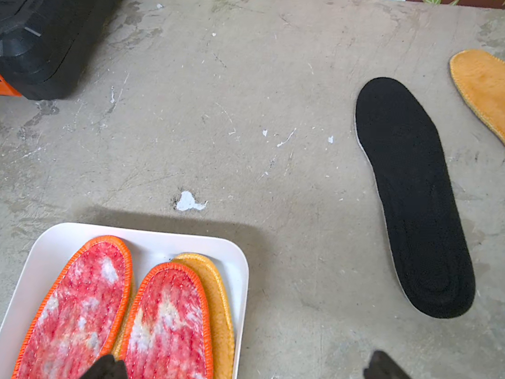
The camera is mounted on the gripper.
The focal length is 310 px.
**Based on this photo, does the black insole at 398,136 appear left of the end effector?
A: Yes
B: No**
B

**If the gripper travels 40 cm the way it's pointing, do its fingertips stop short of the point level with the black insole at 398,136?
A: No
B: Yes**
A

